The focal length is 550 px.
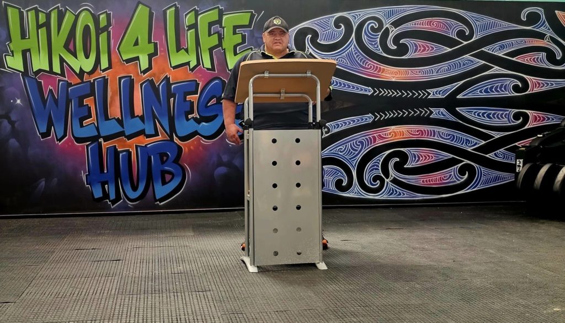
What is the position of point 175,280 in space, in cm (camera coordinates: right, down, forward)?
(-56, 62, 285)

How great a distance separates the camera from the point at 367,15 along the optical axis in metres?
5.56

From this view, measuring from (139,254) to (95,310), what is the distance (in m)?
1.13

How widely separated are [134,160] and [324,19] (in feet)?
7.70

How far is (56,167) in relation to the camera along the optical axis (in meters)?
5.16

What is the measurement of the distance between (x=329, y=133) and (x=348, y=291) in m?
3.04

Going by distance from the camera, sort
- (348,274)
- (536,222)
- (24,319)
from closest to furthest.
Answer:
(24,319), (348,274), (536,222)

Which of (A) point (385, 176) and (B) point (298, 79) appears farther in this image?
(A) point (385, 176)

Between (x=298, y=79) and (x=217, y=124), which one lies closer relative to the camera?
(x=298, y=79)

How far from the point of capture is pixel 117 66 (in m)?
5.21

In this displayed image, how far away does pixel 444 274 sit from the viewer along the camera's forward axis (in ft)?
9.67

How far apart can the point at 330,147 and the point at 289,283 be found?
114 inches

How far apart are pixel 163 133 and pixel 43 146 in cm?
111

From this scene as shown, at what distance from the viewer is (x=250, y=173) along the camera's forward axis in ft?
9.95

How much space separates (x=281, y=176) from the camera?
10.0 feet

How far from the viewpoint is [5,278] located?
2926 mm

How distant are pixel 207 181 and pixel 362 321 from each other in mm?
3360

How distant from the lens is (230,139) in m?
3.30

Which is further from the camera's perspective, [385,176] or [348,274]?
[385,176]

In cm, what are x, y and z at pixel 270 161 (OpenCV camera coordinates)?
(-7, 0, 304)

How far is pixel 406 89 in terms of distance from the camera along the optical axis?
5.64m

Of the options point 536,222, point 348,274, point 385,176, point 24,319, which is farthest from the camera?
point 385,176

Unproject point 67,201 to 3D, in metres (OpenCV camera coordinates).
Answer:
(-2.05, 0.38, 5.19)
